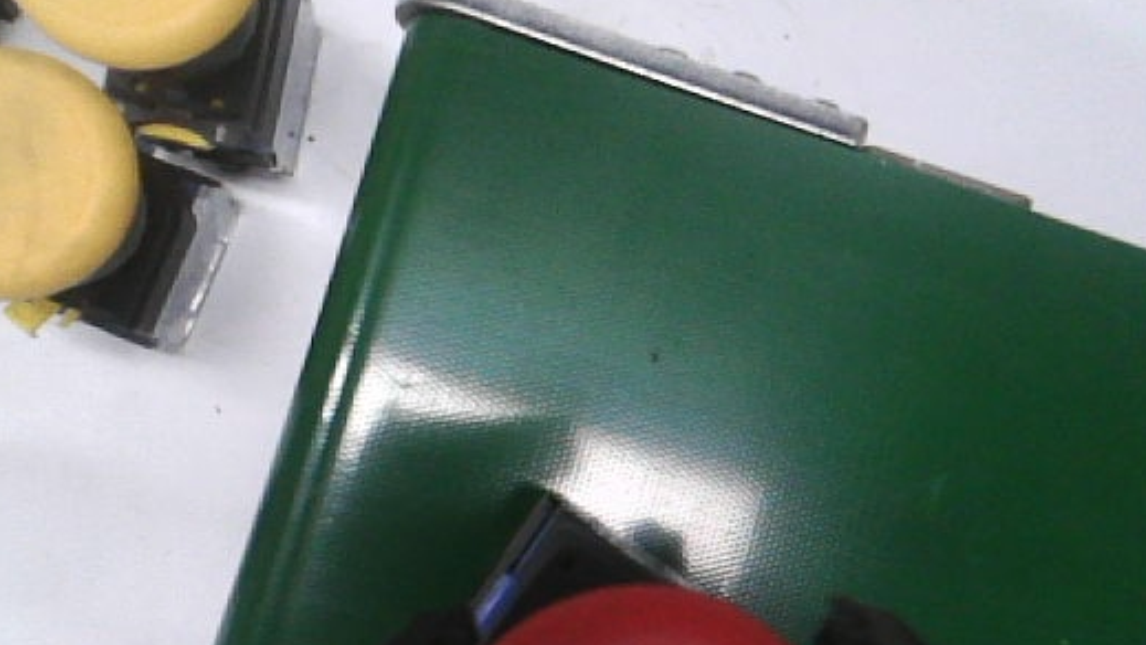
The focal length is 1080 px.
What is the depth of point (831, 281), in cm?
18.4
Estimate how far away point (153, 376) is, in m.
0.233
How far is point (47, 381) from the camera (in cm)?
23.0
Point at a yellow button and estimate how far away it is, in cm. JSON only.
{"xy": [40, 191], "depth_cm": 16.1}
